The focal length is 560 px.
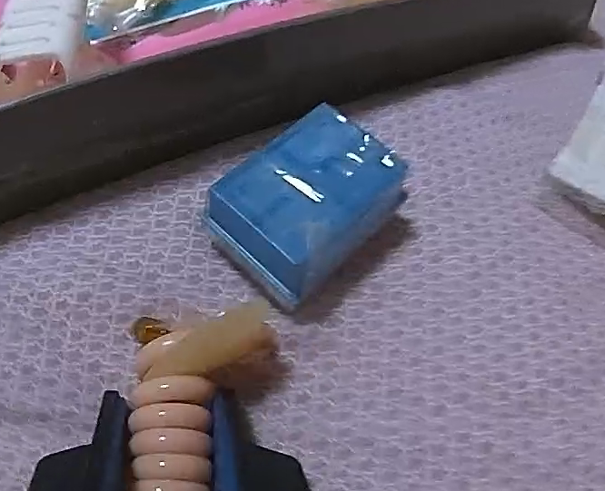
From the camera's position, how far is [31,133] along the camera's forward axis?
123 millimetres

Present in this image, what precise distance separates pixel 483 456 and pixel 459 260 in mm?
52

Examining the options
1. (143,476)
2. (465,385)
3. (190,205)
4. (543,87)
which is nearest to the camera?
(143,476)

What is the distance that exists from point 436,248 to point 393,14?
69mm

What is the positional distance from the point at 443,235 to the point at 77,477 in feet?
0.355

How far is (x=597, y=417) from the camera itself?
0.386 feet

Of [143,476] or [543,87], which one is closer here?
[143,476]

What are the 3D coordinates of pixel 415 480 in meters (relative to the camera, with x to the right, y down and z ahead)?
(0.026, 0.048, 0.108)

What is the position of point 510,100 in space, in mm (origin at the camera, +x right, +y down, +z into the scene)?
(76, -51, 185)

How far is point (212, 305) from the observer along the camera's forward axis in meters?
0.130

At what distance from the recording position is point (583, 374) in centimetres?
12.5

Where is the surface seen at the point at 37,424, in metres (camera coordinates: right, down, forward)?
(-0.056, 0.039, 0.108)

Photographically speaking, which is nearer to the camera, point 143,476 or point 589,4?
point 143,476

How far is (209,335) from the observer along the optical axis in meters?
0.113

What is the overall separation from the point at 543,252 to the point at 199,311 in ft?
0.314

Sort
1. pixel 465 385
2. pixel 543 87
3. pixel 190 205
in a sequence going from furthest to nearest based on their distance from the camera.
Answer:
pixel 543 87
pixel 190 205
pixel 465 385

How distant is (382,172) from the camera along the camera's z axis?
13.3 cm

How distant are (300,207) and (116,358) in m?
0.053

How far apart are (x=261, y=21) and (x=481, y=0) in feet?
0.275

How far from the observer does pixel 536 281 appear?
0.142m

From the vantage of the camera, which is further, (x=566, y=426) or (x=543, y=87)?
(x=543, y=87)

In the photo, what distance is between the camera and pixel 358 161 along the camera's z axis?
0.133 meters

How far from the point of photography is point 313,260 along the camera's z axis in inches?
4.74
